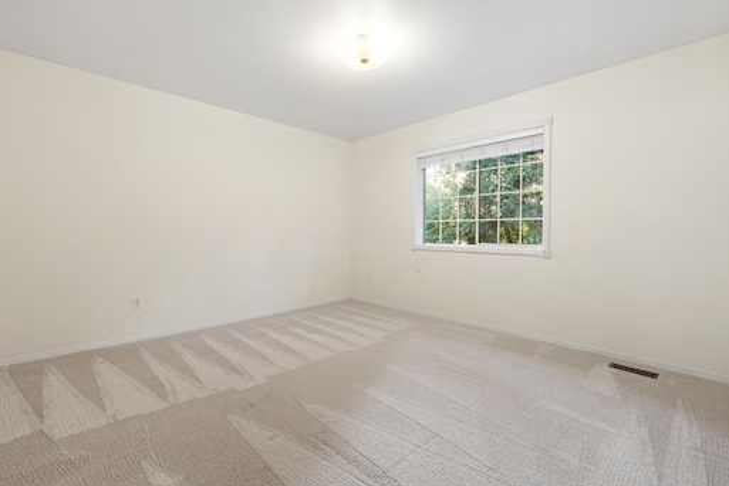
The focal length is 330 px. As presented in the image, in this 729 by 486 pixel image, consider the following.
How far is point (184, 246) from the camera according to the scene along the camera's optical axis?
140 inches

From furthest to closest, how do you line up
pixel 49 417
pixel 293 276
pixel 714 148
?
1. pixel 293 276
2. pixel 714 148
3. pixel 49 417

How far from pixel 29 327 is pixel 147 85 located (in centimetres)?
233

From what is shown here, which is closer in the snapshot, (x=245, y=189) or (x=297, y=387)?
(x=297, y=387)

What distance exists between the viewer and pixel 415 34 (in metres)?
2.35

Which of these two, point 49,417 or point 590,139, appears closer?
point 49,417

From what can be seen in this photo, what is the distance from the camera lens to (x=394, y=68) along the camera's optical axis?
286 cm

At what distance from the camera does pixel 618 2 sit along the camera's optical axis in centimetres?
200

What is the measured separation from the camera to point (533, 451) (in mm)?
1671

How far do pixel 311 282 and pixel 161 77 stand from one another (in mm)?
2919

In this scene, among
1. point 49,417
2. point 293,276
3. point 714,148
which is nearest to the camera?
point 49,417

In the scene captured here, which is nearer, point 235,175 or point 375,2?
point 375,2

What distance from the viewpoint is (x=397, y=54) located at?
2626 mm

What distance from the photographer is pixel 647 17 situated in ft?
7.05

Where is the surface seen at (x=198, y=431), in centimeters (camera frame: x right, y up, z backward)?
(-89, -100, -181)

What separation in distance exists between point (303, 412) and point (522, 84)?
3335 mm

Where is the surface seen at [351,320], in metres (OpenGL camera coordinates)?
(-0.16, -0.92, -4.03)

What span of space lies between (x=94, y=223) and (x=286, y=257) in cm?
204

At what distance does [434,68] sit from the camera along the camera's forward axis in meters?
2.86

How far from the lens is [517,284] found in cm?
344

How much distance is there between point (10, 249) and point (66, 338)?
0.84 metres

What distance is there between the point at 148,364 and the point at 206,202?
1.74m

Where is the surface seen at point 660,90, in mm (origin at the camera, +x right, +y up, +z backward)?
(2300, 1193, -2584)
